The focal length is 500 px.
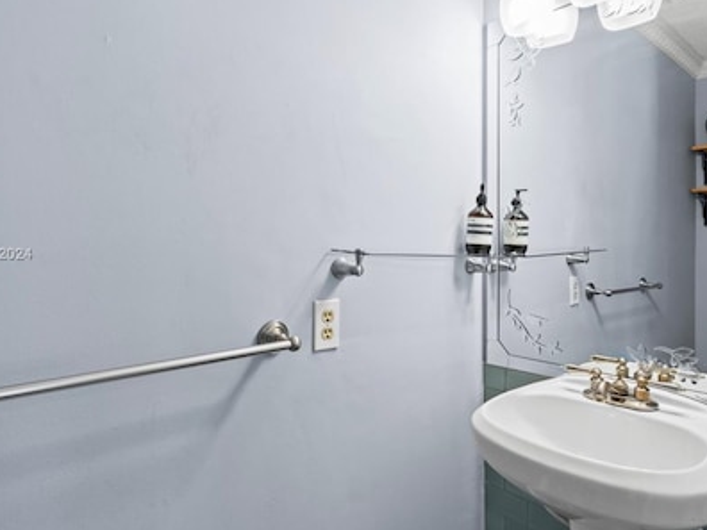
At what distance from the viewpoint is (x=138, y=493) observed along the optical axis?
94cm

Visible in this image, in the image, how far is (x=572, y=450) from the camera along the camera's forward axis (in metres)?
1.19

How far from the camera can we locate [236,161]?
1.03 meters

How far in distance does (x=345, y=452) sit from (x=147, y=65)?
3.09 ft

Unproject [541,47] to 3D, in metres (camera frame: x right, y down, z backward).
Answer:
(0.54, -0.62, -1.39)

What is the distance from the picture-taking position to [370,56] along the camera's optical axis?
1.24 metres

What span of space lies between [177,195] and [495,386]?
107cm

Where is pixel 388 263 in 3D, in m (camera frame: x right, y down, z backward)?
(0.09, -0.01, -1.29)

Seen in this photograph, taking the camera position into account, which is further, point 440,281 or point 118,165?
point 440,281

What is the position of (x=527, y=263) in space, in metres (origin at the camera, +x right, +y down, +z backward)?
(0.52, -0.01, -1.46)

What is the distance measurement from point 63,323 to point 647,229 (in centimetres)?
127

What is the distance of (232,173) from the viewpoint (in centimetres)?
103

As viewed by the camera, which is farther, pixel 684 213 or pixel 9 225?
pixel 684 213

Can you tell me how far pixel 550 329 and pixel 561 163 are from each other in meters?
0.47

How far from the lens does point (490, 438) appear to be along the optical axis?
1.02 meters

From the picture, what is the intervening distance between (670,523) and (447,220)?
87 cm

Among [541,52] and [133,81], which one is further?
[541,52]

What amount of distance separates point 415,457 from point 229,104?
101 cm

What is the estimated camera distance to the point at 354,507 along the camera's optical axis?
124 cm

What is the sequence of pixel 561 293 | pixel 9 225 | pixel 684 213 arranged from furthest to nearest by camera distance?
pixel 561 293, pixel 684 213, pixel 9 225

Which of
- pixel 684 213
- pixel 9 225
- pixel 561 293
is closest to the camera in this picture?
pixel 9 225

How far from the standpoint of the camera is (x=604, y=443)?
1155 millimetres

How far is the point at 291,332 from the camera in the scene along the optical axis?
112 cm
